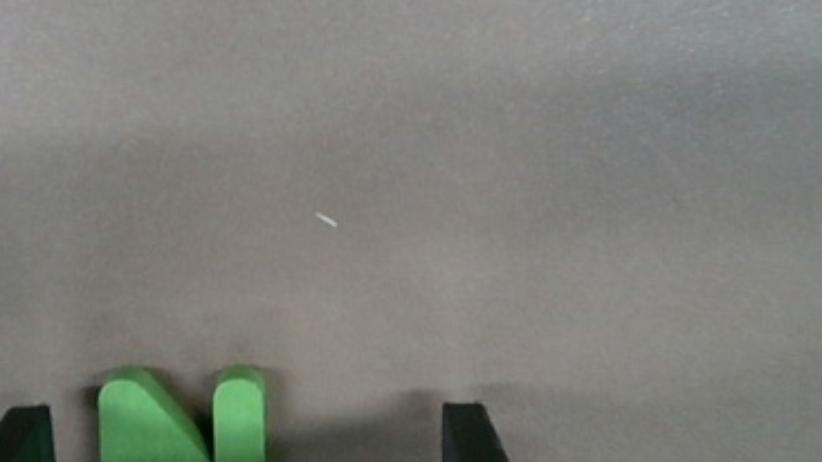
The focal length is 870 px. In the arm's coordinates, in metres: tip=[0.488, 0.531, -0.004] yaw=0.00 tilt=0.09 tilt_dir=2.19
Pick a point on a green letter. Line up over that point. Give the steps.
Green letter: at (151, 442)
Going straight down, the gripper lands at: (246, 438)
Offset right in the picture: about -0.016 m
Offset up in the picture: about 0.002 m
Picture right, in the arm's axes = (cos(yaw), sin(yaw)) = (cos(0.00), sin(0.00)) = (1.000, 0.000)
Picture up, in the arm's axes = (-sin(yaw), cos(yaw)) = (0.000, 1.000)
Move = offset right * picture right + offset up * picture up = -0.016 * (1.000, 0.000) + 0.002 * (0.000, 1.000) = (-0.016, 0.002) m
Goal = tip + move = (0.488, 0.531) + (-0.016, 0.002) = (0.472, 0.533) m
Distance to move = sqrt((-0.016)^2 + 0.002^2) = 0.016 m
Lined up before the move (within 0.02 m)? 0.016 < 0.02, so yes
